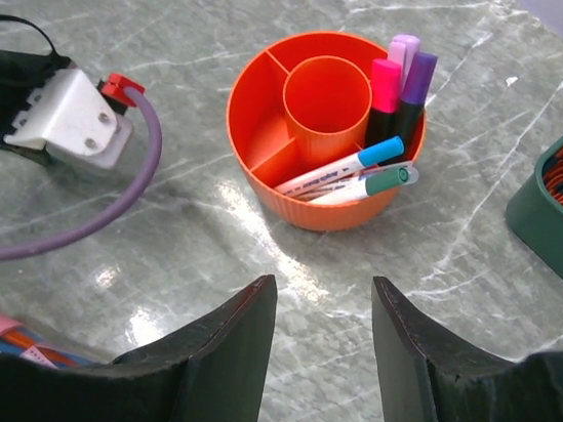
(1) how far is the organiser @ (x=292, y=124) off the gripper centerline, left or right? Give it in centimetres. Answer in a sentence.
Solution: It comes to 2.6 cm left.
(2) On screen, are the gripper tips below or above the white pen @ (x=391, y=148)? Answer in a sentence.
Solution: In the photo, the gripper tips are below the white pen @ (x=391, y=148).
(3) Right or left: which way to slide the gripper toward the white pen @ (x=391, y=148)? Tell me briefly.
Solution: Right, judging by the image.
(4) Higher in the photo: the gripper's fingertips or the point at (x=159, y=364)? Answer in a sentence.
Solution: In the photo, the gripper's fingertips appear higher than the point at (x=159, y=364).
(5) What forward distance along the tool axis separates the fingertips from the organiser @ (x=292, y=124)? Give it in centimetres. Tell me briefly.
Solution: Looks like 15.5 cm.
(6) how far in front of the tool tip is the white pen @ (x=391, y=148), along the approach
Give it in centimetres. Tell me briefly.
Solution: 14.0 cm ahead.
